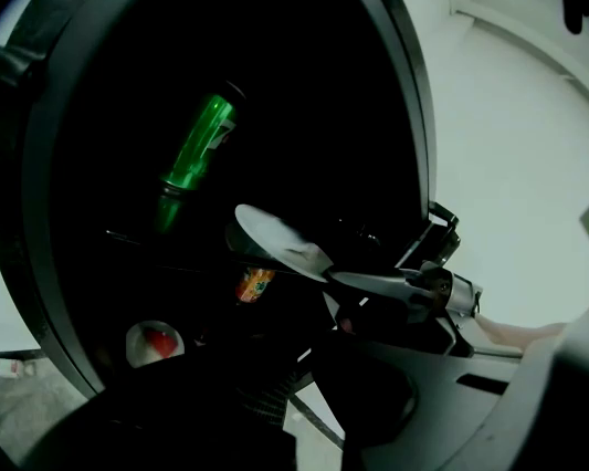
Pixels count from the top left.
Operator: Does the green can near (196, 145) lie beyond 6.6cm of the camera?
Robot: Yes
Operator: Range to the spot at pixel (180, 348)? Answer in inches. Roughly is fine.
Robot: 12in
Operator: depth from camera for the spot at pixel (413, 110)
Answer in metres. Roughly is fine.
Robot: 0.07m
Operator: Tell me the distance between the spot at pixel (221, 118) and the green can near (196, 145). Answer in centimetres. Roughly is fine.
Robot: 3cm
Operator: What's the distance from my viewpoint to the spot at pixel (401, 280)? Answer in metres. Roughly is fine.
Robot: 0.13m
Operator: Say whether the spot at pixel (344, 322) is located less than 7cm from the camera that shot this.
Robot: No
